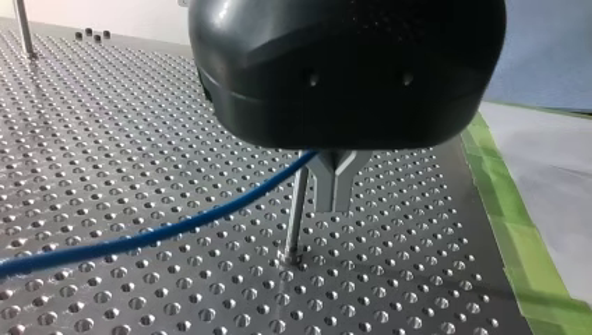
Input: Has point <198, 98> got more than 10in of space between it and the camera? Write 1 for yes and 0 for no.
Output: 1
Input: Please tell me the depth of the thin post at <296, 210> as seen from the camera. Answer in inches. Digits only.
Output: 10.5
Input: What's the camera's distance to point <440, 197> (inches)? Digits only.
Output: 15.0
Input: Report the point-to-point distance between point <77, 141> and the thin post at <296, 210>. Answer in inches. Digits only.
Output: 9.3
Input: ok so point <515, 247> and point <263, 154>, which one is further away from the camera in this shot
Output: point <263, 154>
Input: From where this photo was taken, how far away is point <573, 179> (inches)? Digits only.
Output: 18.2
